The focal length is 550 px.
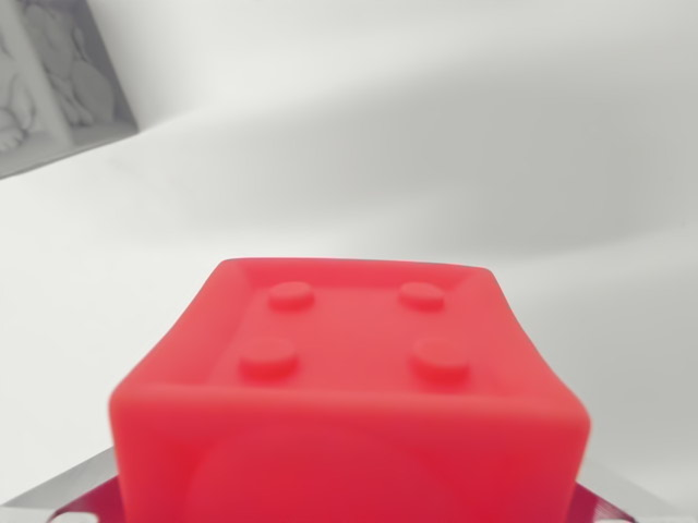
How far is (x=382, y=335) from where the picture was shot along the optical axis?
3.32 inches

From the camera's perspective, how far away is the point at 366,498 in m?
0.074

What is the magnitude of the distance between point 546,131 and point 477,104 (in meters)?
0.029

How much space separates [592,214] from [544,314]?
4.6 cm

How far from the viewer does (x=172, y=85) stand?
0.686 feet

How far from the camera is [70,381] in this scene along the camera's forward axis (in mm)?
246

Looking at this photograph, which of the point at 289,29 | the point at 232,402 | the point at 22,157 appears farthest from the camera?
the point at 289,29

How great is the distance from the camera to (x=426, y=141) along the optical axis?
0.704 feet

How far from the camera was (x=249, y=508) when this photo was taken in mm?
74

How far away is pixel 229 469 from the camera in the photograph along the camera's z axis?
72 mm

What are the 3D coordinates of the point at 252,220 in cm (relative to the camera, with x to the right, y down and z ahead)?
(-4.3, -1.7, 22.4)

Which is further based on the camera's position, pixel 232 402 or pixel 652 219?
pixel 652 219

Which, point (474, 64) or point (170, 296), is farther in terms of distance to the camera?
point (170, 296)

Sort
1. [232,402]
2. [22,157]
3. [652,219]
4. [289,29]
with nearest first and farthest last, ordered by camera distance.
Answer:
[232,402], [22,157], [289,29], [652,219]

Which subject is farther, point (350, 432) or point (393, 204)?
point (393, 204)

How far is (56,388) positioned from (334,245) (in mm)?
141

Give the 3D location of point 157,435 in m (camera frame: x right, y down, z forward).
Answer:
(-0.025, 0.022, 0.070)

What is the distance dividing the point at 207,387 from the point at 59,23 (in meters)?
0.162

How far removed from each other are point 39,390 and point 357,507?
225mm

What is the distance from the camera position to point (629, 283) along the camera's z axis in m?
0.232

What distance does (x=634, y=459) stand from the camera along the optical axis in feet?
0.845

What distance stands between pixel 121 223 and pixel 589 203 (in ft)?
0.618

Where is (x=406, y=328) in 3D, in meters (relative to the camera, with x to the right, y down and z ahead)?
(0.008, 0.010, 0.087)
